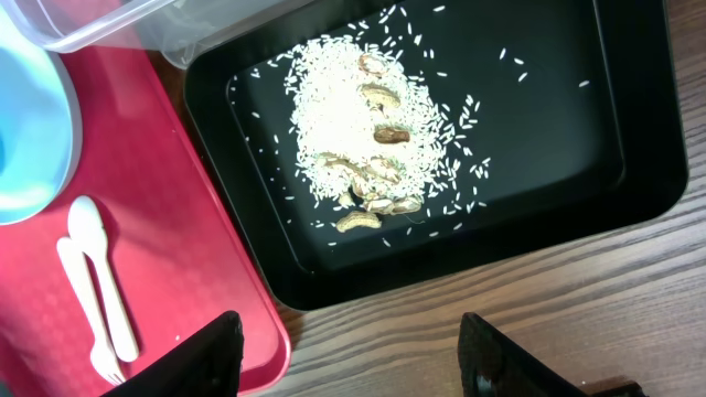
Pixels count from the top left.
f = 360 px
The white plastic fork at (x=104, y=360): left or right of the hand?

left

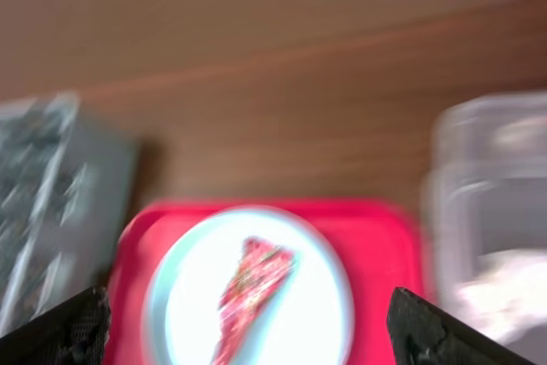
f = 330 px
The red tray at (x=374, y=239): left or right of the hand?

right

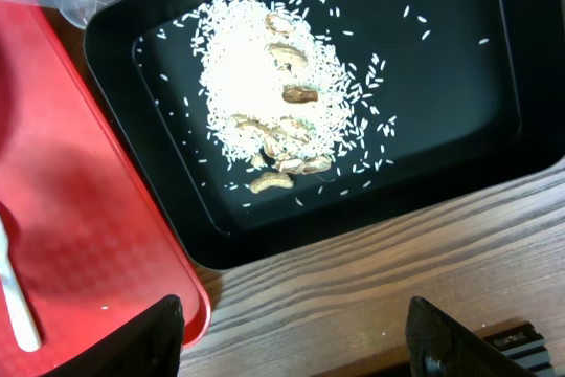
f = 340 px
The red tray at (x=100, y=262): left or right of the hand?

left

